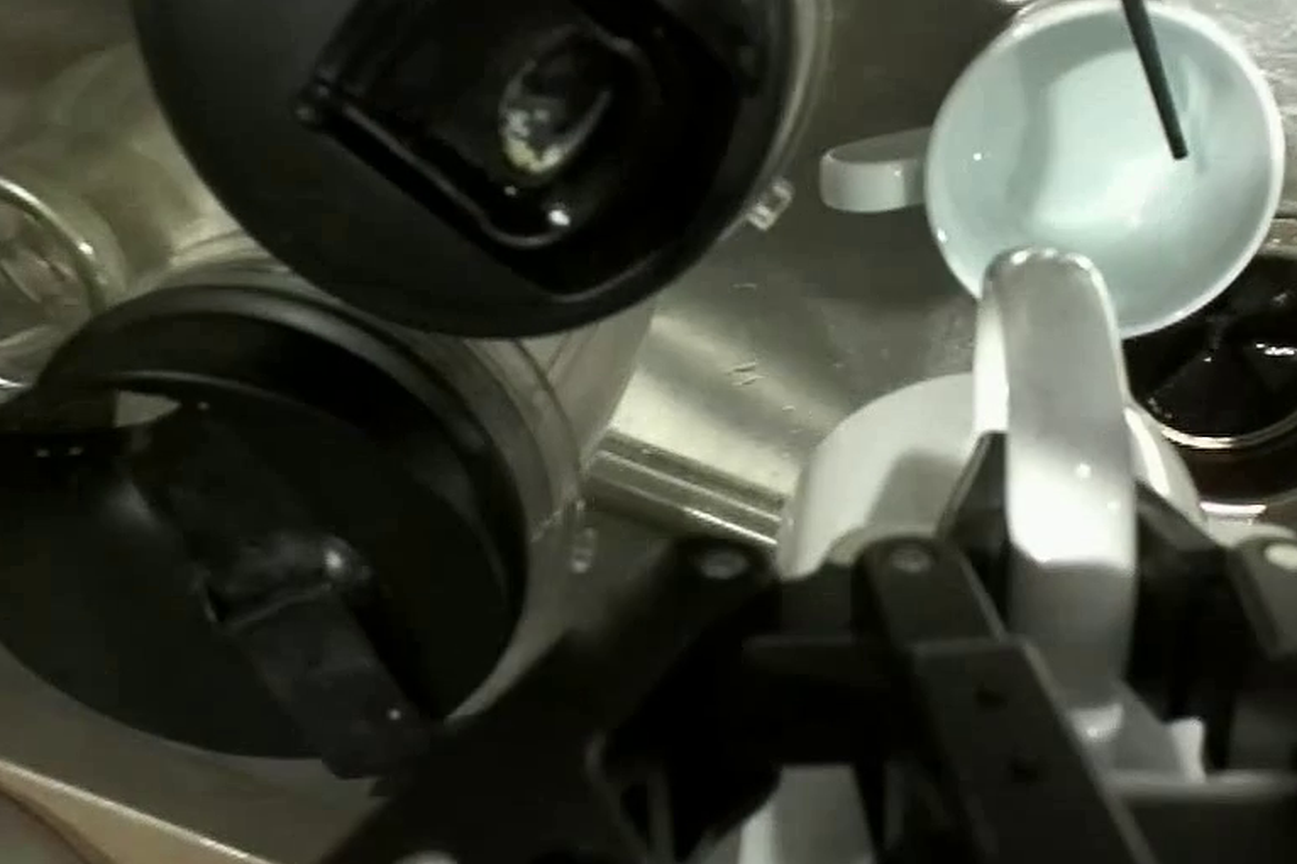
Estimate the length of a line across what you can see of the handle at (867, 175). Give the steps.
Actual span ≈ 2.8 cm
Endpoints: (820, 184), (922, 166)
Apparent span = √((922 - 820)² + (184 - 166)²) = 104 px
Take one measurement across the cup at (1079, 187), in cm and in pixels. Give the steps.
Actual span ≈ 8.7 cm
Endpoints: (982, 53), (1176, 320)
Apparent span = √((1176 - 982)² + (320 - 53)²) = 330 px
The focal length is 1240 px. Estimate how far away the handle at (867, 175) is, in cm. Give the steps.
Distance = focal length × actual span / apparent span = 1240 × 2.8 / 104 = 33.4 cm
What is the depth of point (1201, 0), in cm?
35.8
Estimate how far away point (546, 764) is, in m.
0.095
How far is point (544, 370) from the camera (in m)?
0.244
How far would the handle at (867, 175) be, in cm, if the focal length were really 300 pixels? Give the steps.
Distance = focal length × actual span / apparent span = 300 × 2.8 / 104 = 8.1 cm
